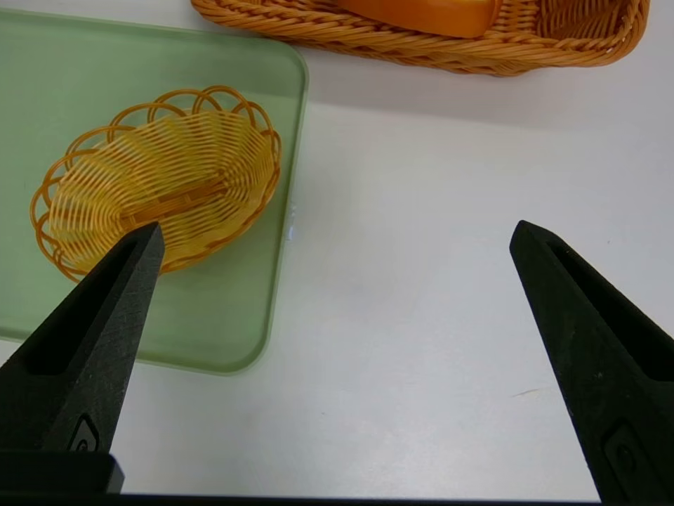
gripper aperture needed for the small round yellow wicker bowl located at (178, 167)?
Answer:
About 119 millimetres.
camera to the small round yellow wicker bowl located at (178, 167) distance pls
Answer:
About 351 millimetres.
